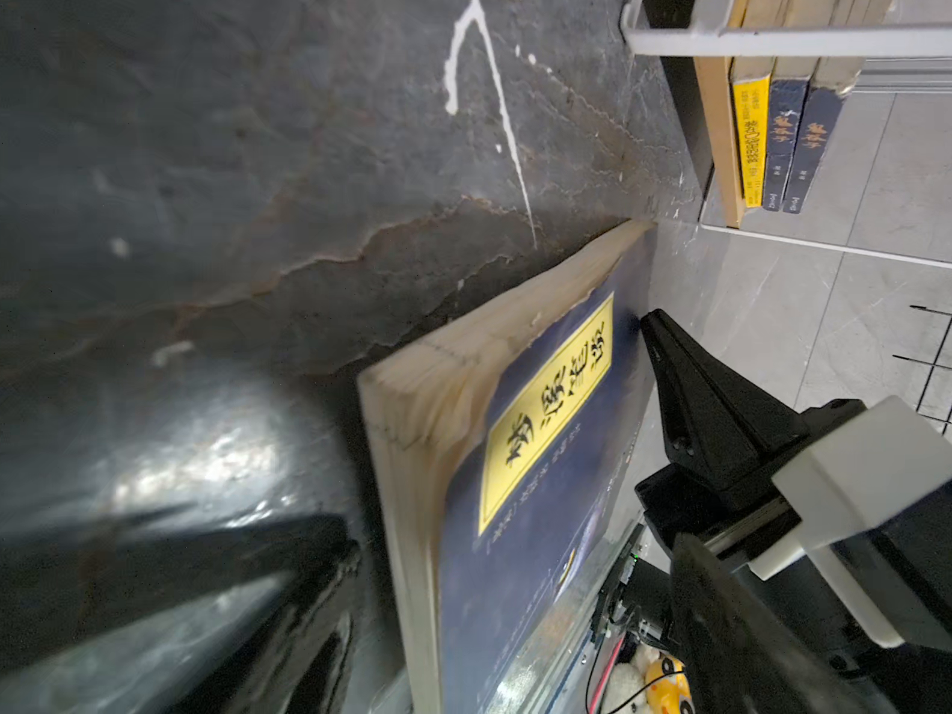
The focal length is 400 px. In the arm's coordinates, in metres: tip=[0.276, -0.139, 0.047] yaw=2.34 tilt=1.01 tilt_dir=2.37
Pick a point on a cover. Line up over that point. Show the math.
Cover: at (534, 486)
Spot straight below the gripper: (491, 549)
Error right in the picture ≈ 0.023 m
Error up in the picture ≈ -0.002 m
Picture right, in the arm's axes = (cos(yaw), sin(yaw)) = (cos(2.34), sin(2.34)) = (-0.696, 0.718)
Picture up, in the arm's axes = (-sin(yaw), cos(yaw)) = (-0.718, -0.696)
Move = error right · picture right + error up · picture up = 0.023 · (-0.696, 0.718) + (-0.002) · (-0.718, -0.696) = (-0.015, 0.018) m
Target = tip + move = (0.276, -0.139) + (-0.015, 0.018) = (0.261, -0.121) m
Distance to move = √((-0.015)² + 0.018²) = 0.023 m
Lined up to begin with (within 0.02 m)? 0.023 ≥ 0.02, so no
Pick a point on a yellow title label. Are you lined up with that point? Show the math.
Yellow title label: at (549, 399)
Spot straight below the gripper: (491, 549)
Error right in the picture ≈ 0.029 m
Error up in the picture ≈ 0.025 m
Picture right, in the arm's axes = (cos(yaw), sin(yaw)) = (cos(2.34), sin(2.34)) = (-0.696, 0.718)
Picture up, in the arm's axes = (-sin(yaw), cos(yaw)) = (-0.718, -0.696)
Move = error right · picture right + error up · picture up = 0.029 · (-0.696, 0.718) + 0.025 · (-0.718, -0.696) = (-0.038, 0.003) m
Target = tip + move = (0.276, -0.139) + (-0.038, 0.003) = (0.238, -0.136) m
Distance to move = √((-0.038)² + 0.003²) = 0.038 m
Lined up (within 0.02 m)? 0.038 ≥ 0.02, so no
